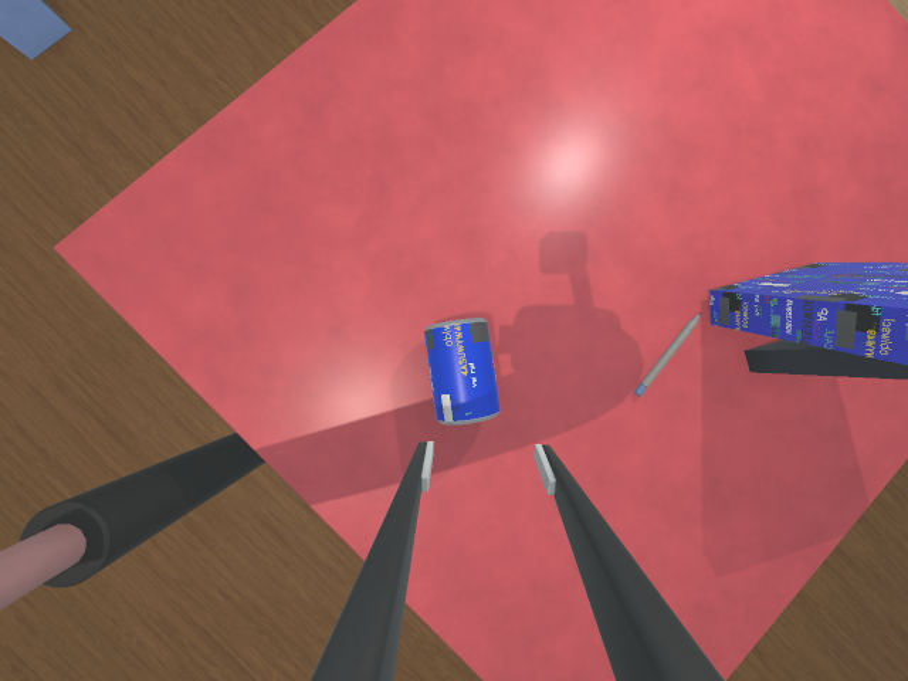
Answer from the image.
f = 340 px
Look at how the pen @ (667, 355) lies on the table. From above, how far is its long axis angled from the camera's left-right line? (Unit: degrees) 49
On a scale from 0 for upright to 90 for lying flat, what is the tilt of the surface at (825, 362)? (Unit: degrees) 0
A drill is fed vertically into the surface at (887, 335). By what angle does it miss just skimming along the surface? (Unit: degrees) 0
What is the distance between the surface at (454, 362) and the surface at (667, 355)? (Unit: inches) 11
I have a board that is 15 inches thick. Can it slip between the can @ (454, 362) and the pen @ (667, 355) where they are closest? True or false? false
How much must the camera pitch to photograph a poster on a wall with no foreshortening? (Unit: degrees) 85
